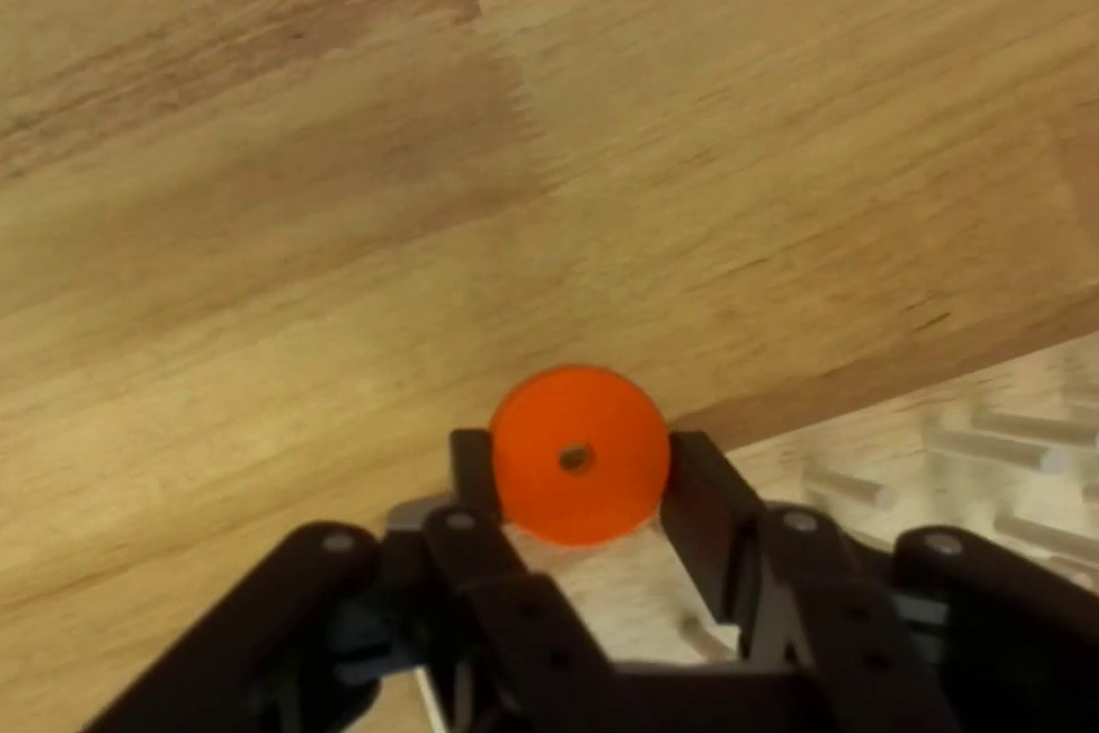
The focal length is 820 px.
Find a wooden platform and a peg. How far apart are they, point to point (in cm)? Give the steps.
Wooden platform: pixel (166, 243), depth: about 18.9 cm
Peg: pixel (1042, 460), depth: about 17.3 cm
Offset in the image plane: about 19.7 cm
Depth offset = 18.9 - 17.3 = 1.6 cm
Distance = sqrt(offset in the image plane^2 + depth offset^2) = sqrt(19.7^2 + 1.6^2) = 19.8 cm
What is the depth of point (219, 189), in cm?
19.0
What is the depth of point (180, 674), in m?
0.092
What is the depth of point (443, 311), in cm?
19.9
